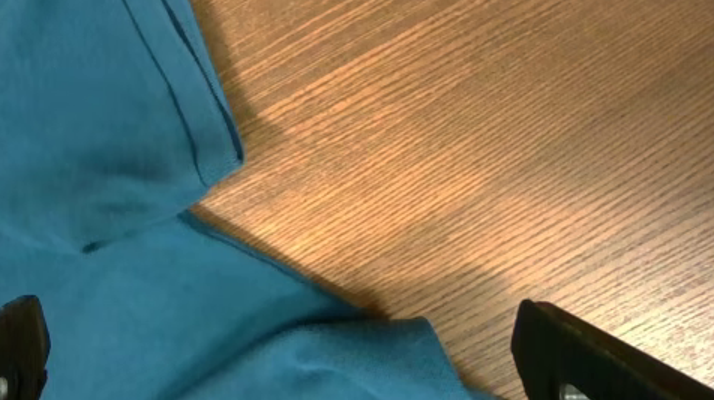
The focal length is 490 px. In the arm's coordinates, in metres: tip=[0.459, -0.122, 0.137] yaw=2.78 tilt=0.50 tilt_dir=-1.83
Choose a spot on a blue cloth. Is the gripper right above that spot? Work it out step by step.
Blue cloth: at (27, 138)
Going straight down, the gripper lands at: (308, 234)
Error right in the picture ≈ -0.147 m
Error up in the picture ≈ 0.047 m
Picture right, in the arm's axes = (cos(yaw), sin(yaw)) = (cos(2.78), sin(2.78)) = (-0.935, 0.354)
Picture up, in the arm's axes = (-sin(yaw), cos(yaw)) = (-0.354, -0.935)
Move = error right × picture right + error up × picture up = -0.147 × (-0.935, 0.354) + 0.047 × (-0.354, -0.935) = (0.121, -0.096) m
New position = tip + move = (0.459, -0.122) + (0.121, -0.096) = (0.580, -0.218) m
Distance to move = √(0.121² + (-0.096)²) = 0.154 m
Lined up (within 0.02 m)? 0.154 ≥ 0.02, so no
